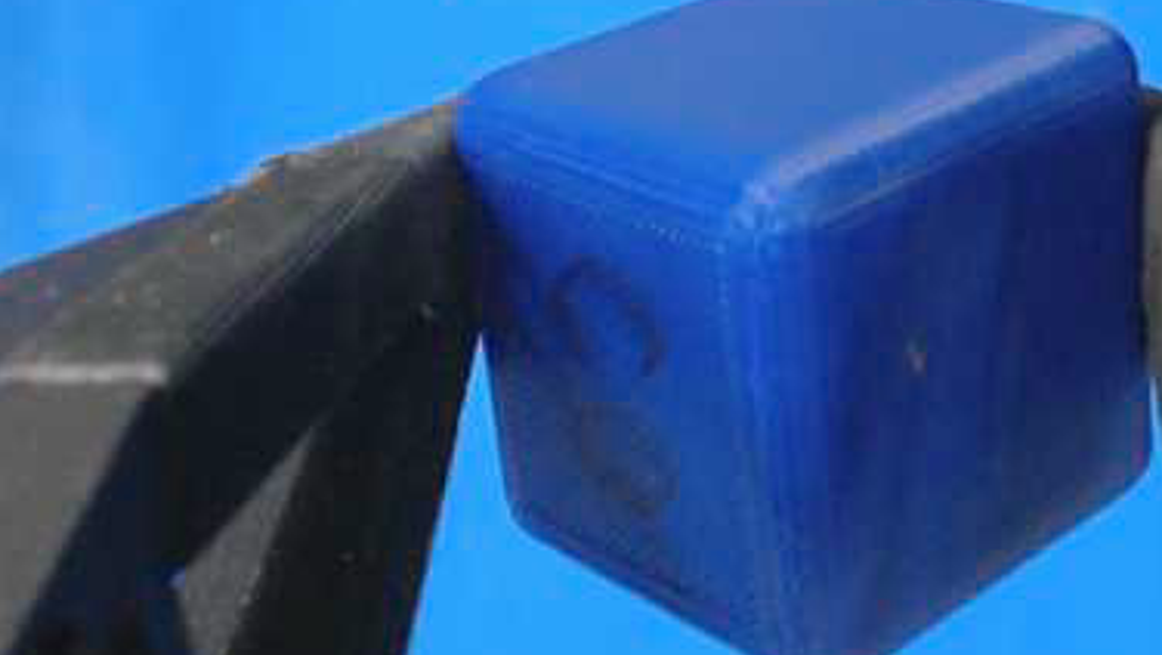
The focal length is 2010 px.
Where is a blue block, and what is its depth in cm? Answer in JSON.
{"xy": [817, 329], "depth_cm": 11.8}
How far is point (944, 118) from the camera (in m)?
0.12
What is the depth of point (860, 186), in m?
0.12
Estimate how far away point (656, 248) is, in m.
0.12
